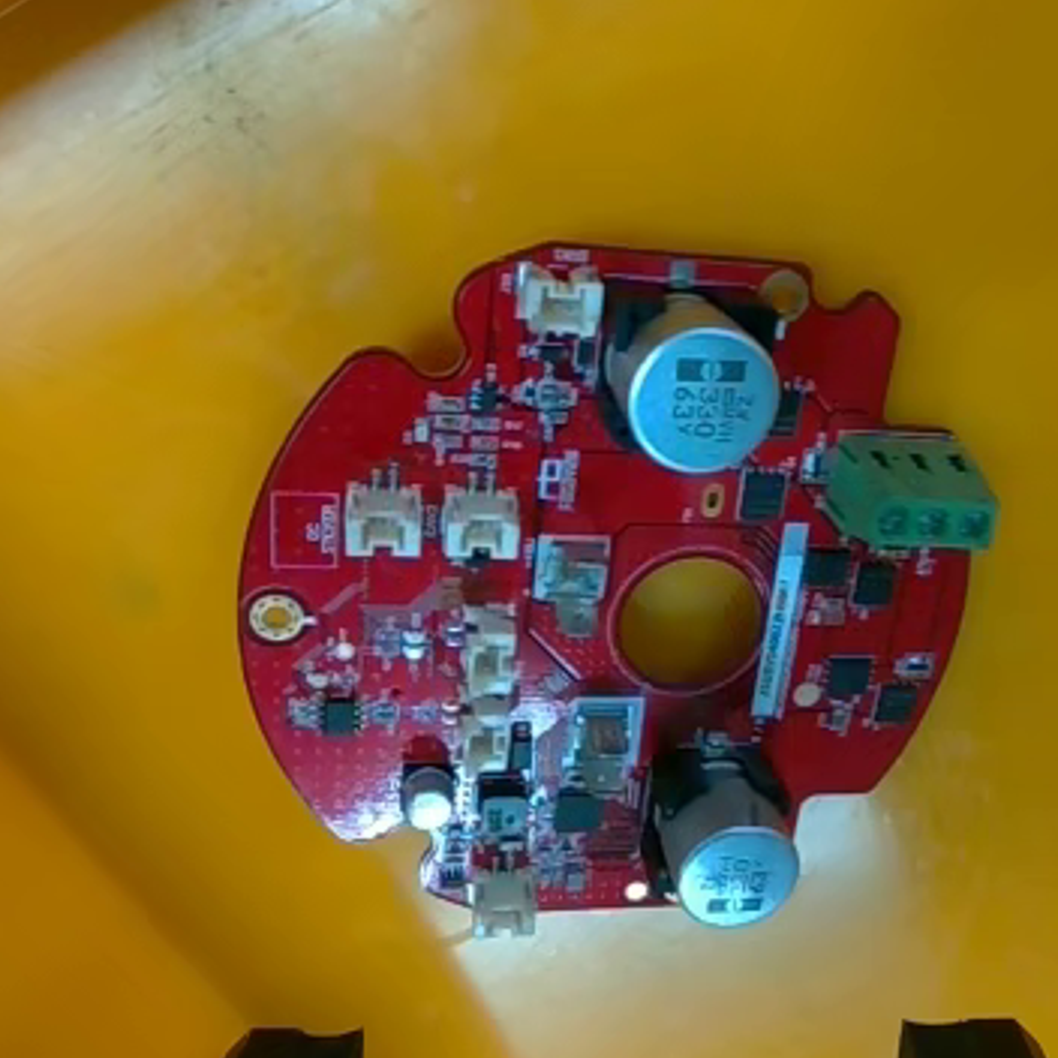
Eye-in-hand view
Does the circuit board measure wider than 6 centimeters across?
Yes.

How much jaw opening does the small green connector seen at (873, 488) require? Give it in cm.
Approximately 1.9 centimeters.

